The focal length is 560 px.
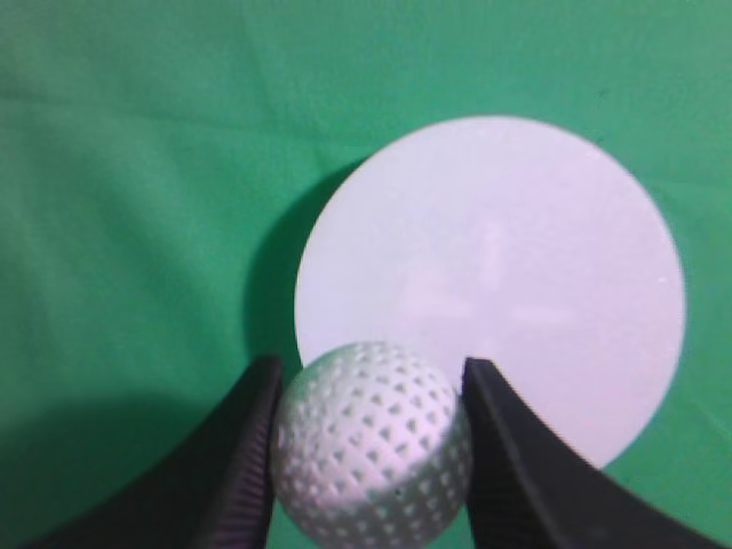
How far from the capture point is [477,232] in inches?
6.94

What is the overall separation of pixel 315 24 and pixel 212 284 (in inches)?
3.82

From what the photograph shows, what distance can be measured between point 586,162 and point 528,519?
0.128 metres

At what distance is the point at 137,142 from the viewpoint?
0.203 m

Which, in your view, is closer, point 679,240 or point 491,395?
point 491,395

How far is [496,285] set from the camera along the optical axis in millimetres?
176

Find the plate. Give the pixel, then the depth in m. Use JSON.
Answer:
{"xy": [503, 262], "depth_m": 0.176}

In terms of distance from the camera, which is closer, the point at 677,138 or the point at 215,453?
the point at 215,453

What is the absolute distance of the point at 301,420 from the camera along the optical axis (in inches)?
3.77

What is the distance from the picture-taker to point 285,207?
194 mm

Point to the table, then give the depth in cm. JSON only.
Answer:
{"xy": [126, 205], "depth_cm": 20.3}

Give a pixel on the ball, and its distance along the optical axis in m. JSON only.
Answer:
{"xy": [373, 456], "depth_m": 0.090}

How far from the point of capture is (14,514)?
206mm

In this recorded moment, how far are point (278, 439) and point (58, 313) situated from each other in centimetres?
14.4

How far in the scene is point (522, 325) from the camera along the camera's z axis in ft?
0.576

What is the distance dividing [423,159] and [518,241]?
0.039m

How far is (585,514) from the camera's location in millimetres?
67

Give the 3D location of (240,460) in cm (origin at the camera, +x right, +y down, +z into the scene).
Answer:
(-1.8, 2.9, 8.0)

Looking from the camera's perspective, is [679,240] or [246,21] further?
[246,21]

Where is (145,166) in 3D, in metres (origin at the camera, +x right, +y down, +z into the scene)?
(-0.079, -0.032, 0.202)
